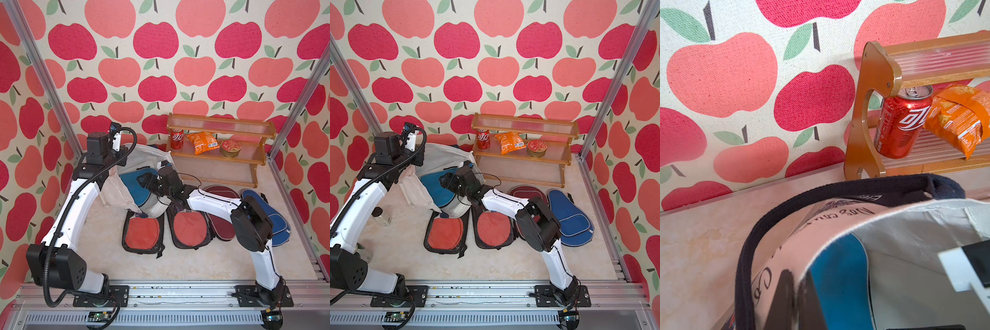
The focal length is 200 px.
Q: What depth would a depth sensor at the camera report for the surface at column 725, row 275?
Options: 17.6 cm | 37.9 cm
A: 37.9 cm
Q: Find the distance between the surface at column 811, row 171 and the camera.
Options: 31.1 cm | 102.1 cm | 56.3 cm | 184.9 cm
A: 56.3 cm
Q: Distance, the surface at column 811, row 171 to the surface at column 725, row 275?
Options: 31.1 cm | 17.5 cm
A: 31.1 cm
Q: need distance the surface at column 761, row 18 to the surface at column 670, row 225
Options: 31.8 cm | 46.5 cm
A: 46.5 cm
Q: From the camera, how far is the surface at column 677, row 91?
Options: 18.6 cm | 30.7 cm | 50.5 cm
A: 30.7 cm
